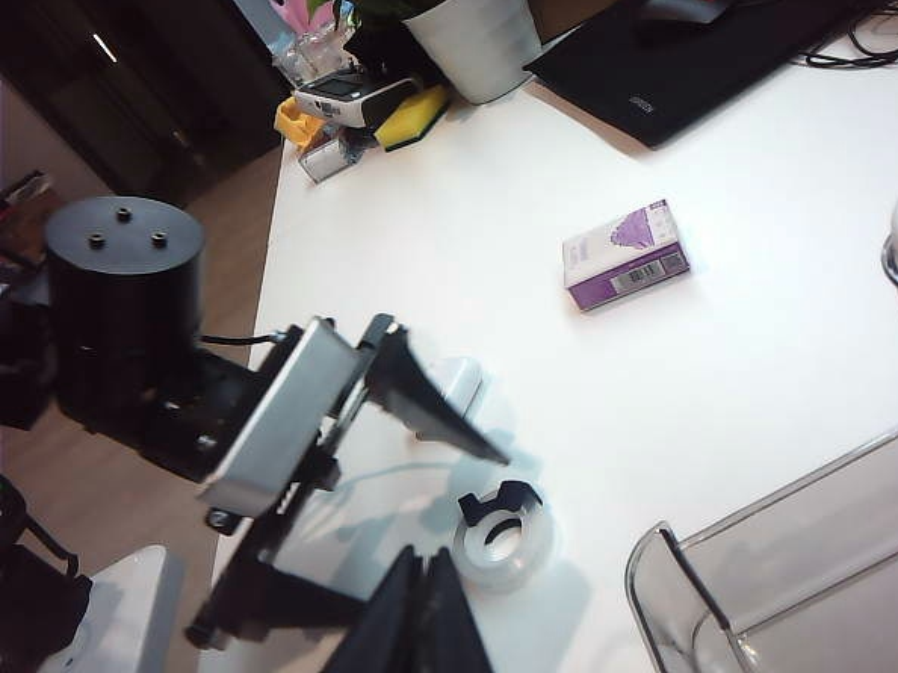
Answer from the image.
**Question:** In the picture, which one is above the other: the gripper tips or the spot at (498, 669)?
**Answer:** the gripper tips

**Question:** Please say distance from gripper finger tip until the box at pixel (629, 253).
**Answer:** approx. 34.0 cm

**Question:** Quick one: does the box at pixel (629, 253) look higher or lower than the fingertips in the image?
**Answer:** higher

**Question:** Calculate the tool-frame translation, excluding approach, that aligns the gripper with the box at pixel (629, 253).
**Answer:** right 8.5 cm, then down 10.7 cm

